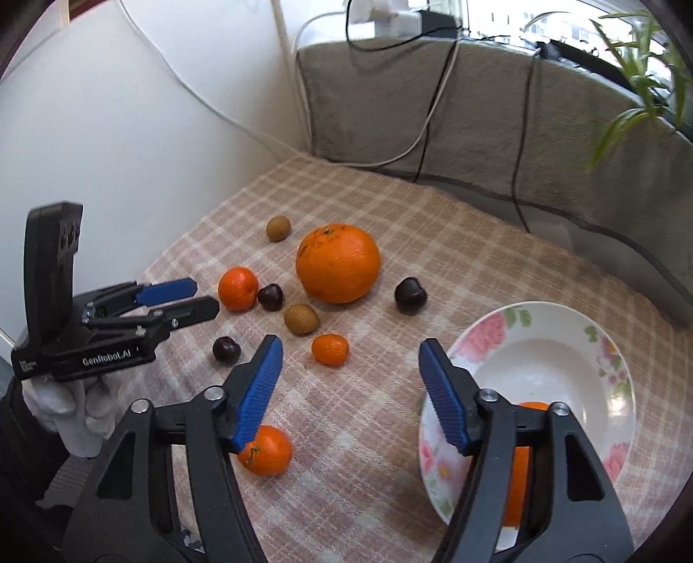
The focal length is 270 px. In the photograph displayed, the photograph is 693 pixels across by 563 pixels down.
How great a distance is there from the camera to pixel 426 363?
0.104 m

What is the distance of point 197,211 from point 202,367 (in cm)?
25.1

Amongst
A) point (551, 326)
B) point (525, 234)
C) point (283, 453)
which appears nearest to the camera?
point (283, 453)

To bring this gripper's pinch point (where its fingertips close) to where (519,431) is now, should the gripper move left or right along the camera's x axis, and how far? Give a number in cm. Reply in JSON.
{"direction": "right", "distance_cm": 5.2}

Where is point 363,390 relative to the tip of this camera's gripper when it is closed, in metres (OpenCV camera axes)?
(0.010, 0.049, 0.052)

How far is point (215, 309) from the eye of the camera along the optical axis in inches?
6.99

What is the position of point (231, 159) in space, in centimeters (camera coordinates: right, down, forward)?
(-18.0, -17.7, 36.0)

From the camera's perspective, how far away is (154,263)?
0.313 meters

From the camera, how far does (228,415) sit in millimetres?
65

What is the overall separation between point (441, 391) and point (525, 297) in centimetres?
17.9

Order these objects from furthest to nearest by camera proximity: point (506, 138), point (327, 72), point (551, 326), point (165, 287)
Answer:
point (327, 72) → point (506, 138) → point (165, 287) → point (551, 326)

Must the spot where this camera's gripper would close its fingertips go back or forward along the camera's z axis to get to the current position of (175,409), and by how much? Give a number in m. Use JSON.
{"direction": "back", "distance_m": 0.064}

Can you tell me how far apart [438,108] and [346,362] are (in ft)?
0.944

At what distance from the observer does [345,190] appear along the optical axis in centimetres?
34.7

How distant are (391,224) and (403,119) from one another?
145 millimetres

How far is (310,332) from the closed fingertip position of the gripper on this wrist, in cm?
9.8

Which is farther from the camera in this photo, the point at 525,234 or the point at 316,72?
the point at 316,72

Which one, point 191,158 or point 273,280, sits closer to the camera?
point 273,280

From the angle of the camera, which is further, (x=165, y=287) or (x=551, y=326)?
(x=165, y=287)

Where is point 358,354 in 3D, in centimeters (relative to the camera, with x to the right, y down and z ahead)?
(0.8, 6.3, 20.2)

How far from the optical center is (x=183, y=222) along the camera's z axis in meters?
0.341

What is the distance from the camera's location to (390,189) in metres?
0.332

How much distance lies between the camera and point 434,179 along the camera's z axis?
0.329 metres

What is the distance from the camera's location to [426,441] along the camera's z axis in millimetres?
125

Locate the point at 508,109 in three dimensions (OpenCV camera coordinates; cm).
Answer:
(16.6, -17.0, 20.1)

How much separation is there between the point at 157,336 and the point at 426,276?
22.3 centimetres

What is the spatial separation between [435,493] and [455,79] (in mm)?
356
